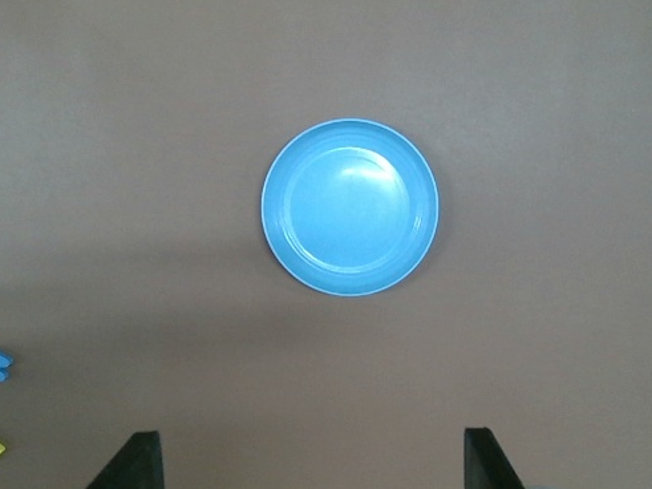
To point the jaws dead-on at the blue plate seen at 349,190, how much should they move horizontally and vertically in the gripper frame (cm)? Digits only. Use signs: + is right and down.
(1.7, -7.7)
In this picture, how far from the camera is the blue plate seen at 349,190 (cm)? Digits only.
58.6
